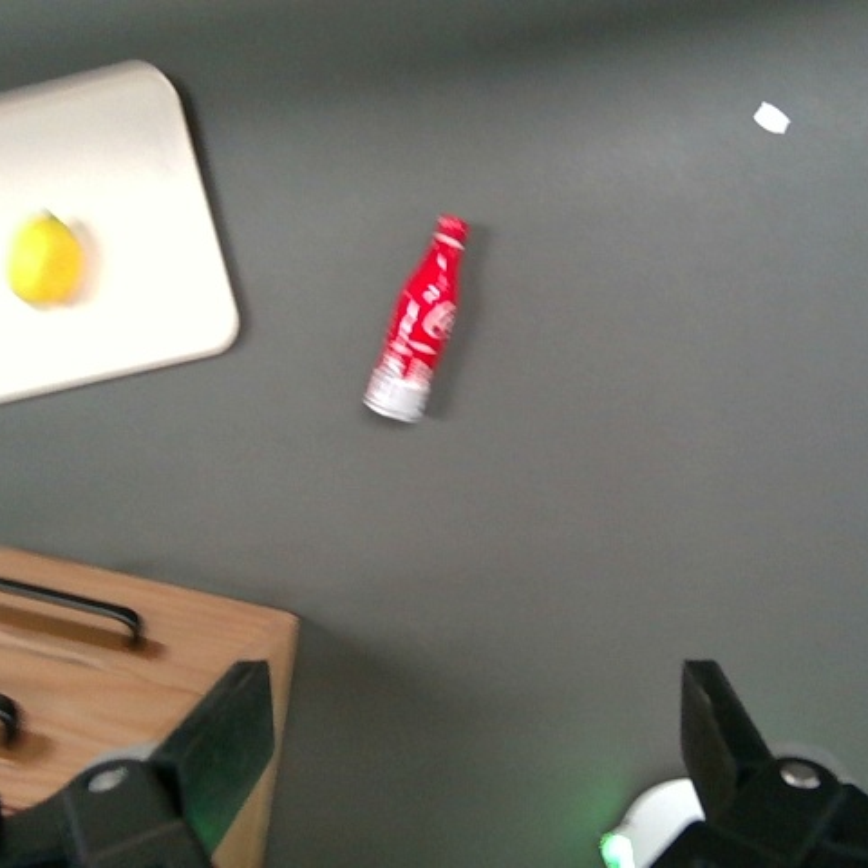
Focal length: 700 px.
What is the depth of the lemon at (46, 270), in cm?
64.4
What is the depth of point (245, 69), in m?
0.641
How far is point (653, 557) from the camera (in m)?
0.695
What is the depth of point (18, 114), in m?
0.652
